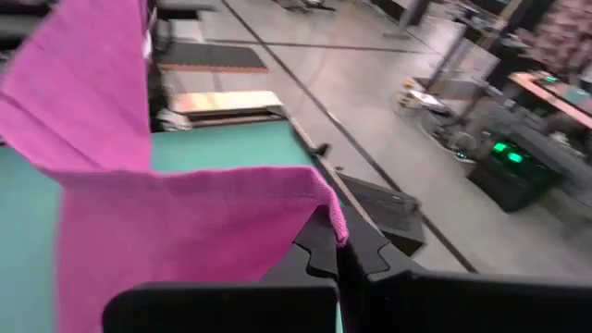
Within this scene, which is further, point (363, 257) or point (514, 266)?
point (514, 266)

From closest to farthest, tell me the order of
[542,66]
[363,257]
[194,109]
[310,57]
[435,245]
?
[363,257], [194,109], [435,245], [542,66], [310,57]

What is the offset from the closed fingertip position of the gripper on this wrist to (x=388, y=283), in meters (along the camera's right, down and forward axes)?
(0.005, 0.003, -0.056)

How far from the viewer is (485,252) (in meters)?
2.030

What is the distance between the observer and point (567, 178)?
2250mm

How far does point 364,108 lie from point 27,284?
303.3cm

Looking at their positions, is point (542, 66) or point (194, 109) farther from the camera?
point (542, 66)

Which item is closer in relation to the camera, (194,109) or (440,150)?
(194,109)

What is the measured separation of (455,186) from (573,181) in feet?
2.694

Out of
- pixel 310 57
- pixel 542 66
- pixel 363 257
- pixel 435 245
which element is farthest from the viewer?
pixel 310 57

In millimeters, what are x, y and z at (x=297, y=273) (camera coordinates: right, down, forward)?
(-1, 21, 60)

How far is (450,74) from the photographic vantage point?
3.445m

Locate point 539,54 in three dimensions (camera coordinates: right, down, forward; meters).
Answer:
(2.174, -1.031, 2.685)

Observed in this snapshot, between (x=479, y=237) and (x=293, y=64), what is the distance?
8.306 feet

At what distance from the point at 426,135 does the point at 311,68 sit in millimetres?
1490

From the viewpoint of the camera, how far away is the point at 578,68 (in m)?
2.463

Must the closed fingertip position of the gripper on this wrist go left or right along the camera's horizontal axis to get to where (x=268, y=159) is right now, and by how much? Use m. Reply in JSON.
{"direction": "left", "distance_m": 0.098}

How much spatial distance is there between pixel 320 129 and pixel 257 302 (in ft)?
8.752

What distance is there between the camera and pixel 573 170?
213.8 cm

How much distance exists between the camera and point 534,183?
7.410 feet

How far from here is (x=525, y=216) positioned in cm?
248.7

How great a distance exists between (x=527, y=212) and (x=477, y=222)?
670 mm

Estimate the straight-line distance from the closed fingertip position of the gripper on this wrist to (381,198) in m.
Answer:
1.135

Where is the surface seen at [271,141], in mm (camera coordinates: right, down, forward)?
(-85, -72, 853)

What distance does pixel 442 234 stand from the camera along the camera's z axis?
6.767ft

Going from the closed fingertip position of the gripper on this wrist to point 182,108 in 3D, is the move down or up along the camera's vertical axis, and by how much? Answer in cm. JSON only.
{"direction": "up", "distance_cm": 17.8}

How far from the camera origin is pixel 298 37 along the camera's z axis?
13.171 ft
